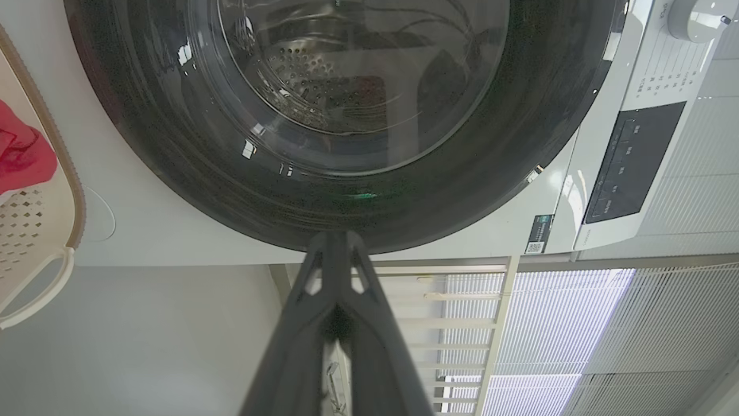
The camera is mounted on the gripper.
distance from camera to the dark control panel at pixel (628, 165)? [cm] 46.7 centimetres
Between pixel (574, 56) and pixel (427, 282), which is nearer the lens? pixel (574, 56)
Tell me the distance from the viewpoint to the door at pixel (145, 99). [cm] 35.8 centimetres
